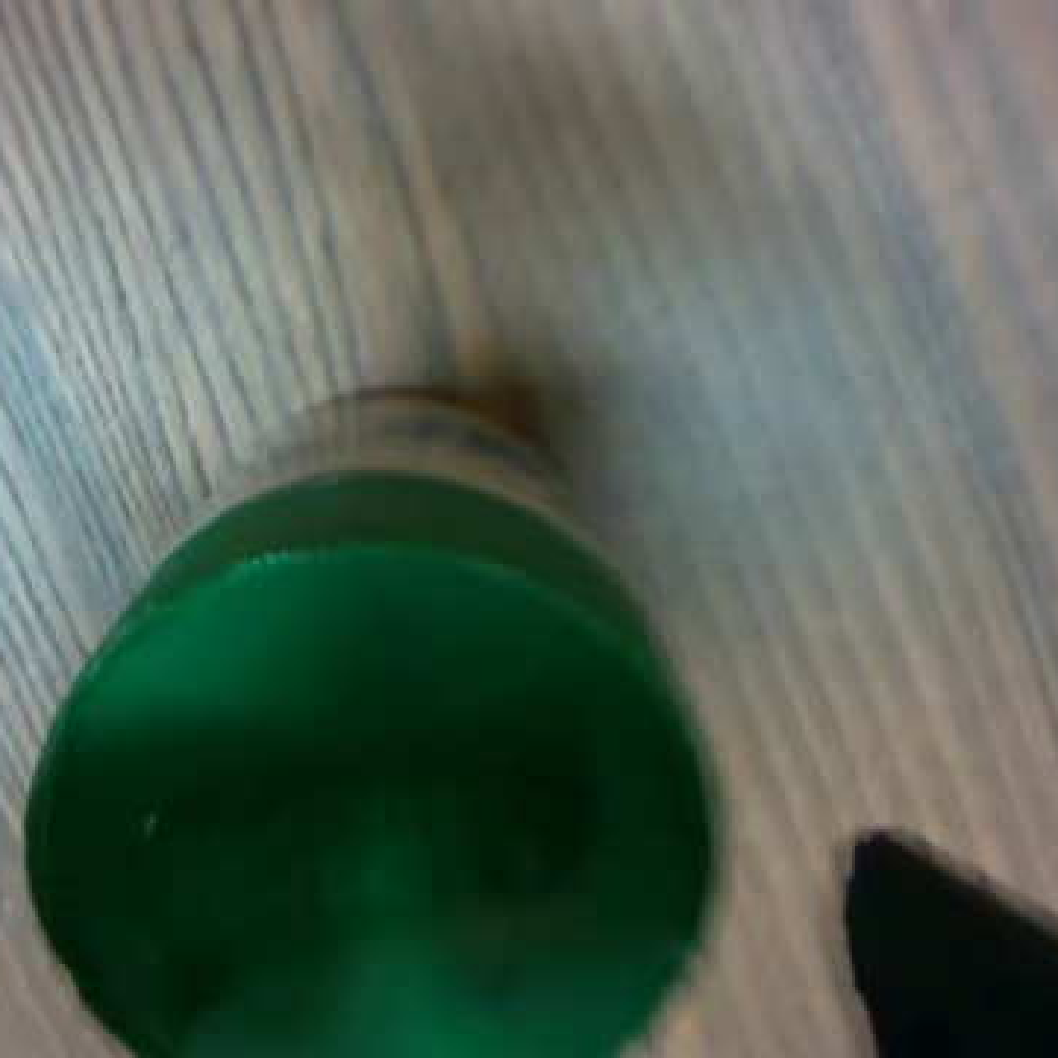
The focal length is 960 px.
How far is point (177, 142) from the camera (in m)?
0.150
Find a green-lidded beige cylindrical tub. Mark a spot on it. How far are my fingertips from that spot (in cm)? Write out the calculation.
Where the fingertips would meet: at (421, 874), depth ≈ 9.5 cm
Green-lidded beige cylindrical tub: at (368, 827), depth ≈ 9.0 cm
Ahead = object depth - fingertip depth = 9.0 - 9.5 = -0.5 cm
Right of the fingertips ≈ -0.5 cm
Down from the fingertips ≈ -0.6 cm
Distance = sqrt(ahead^2 + right^2 + down^2) = sqrt((-0.5)^2 + (-0.5)^2 + (-0.6)^2) = 0.9 cm
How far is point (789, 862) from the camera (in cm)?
18.4
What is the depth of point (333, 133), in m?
0.150
